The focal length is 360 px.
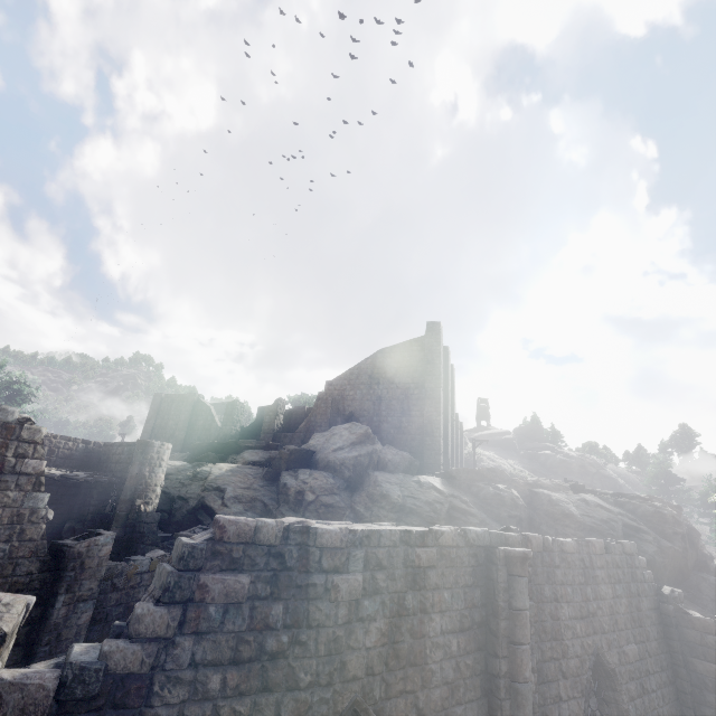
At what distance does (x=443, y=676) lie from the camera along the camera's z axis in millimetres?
7312

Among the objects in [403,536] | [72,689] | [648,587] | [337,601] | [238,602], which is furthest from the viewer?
[648,587]

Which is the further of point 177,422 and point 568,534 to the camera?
point 177,422

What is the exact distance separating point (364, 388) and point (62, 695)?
27189 mm

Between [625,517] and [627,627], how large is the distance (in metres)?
13.0

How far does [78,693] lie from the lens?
4453mm

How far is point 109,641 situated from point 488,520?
18845 mm

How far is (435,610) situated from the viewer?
25.0 feet

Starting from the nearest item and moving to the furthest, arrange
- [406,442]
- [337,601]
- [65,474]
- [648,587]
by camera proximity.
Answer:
[337,601]
[648,587]
[65,474]
[406,442]

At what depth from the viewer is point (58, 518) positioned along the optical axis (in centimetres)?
1958

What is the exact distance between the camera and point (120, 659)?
15.6ft

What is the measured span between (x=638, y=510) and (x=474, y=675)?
21892 millimetres

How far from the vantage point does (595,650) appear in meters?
10.1

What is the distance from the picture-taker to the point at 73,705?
444 cm

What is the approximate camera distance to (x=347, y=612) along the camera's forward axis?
6.53m

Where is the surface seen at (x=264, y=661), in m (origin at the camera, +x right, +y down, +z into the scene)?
(-1.47, 4.79, 5.64)

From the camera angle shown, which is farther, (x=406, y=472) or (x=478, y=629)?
(x=406, y=472)

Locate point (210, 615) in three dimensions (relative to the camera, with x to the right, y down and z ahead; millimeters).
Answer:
(-2234, 3917, 5438)

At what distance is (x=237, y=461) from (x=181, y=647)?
76.1 ft

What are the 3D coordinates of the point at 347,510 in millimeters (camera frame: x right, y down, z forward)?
(-579, 8318, 19500)

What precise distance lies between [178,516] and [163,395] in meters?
21.6

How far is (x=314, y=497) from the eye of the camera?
19266 mm

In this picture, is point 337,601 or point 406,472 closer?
point 337,601
